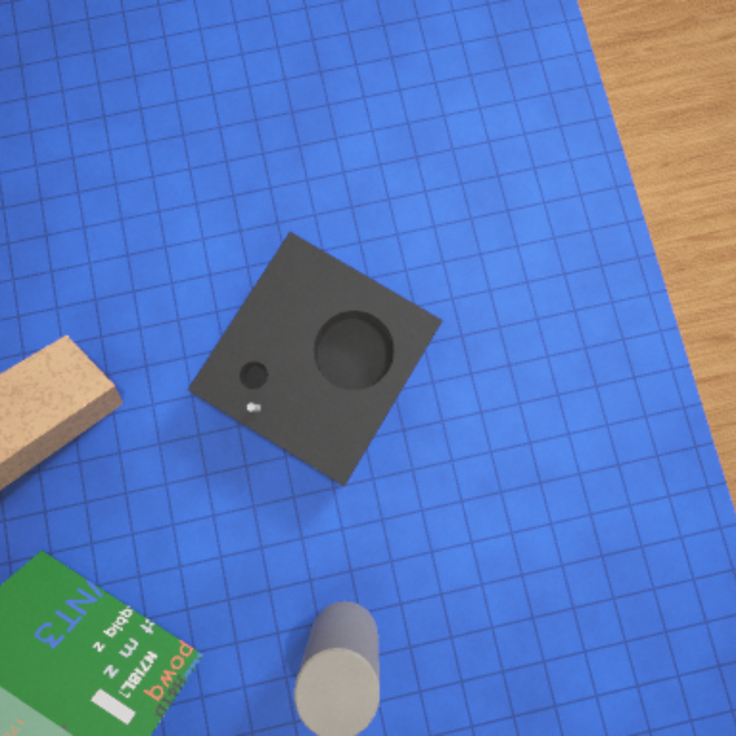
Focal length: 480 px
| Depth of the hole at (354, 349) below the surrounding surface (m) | 0.02 |
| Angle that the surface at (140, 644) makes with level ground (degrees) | 49 |
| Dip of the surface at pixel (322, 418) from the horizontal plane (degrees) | 0 |
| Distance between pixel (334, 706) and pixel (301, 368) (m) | 0.18 |
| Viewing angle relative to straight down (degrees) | 7 |
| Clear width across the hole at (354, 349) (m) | 0.05 |
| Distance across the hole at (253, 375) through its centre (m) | 0.02 |
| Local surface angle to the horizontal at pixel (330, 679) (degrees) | 0 |
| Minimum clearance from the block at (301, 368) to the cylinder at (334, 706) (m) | 0.08 |
